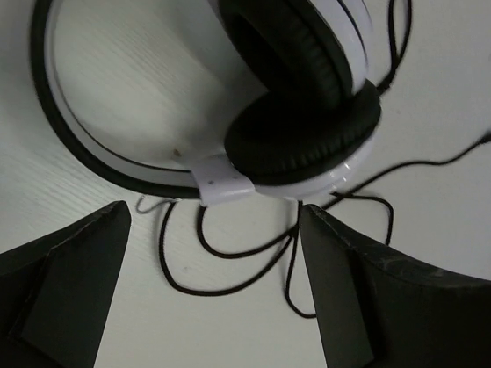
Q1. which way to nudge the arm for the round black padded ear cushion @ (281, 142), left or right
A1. Right

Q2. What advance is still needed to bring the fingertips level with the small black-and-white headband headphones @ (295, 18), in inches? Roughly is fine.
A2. 3 inches

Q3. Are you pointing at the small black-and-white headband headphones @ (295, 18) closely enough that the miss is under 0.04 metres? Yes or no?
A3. No

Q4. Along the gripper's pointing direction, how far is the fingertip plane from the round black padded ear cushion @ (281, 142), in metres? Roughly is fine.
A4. 0.06 metres

